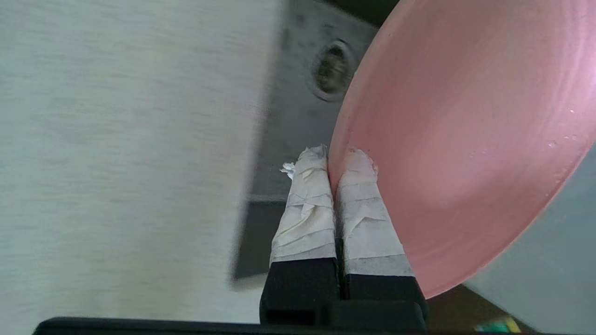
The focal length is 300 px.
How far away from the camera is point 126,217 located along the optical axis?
0.250 m

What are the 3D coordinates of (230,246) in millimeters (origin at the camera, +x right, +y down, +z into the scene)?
(-72, 79, 320)

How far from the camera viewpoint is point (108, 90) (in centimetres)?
21.8

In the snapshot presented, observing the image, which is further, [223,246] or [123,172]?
[223,246]

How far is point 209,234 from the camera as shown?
0.986 ft

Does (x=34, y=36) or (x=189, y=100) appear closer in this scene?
(x=34, y=36)

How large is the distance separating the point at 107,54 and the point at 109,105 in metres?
0.035

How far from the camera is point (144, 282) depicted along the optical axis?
275mm

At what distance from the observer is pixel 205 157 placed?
0.275 m

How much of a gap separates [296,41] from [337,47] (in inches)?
3.90

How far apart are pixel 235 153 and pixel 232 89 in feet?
0.198

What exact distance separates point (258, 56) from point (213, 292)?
0.244 metres

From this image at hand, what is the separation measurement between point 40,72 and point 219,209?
171 mm

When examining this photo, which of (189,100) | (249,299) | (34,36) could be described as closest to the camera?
(34,36)

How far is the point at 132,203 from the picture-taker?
249 mm

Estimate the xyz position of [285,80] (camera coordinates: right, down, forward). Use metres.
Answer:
(-0.024, -0.166, 0.551)

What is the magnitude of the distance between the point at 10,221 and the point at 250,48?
22.2 centimetres

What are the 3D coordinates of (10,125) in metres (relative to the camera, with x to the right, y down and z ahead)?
(-0.185, -0.030, 0.192)

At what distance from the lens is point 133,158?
0.240 meters

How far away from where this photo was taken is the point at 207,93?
0.854ft

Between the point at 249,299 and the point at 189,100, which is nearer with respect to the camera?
the point at 189,100

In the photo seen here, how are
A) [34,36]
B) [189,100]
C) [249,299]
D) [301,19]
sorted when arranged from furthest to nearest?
1. [301,19]
2. [249,299]
3. [189,100]
4. [34,36]

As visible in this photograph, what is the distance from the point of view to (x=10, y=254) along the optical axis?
8.37 inches
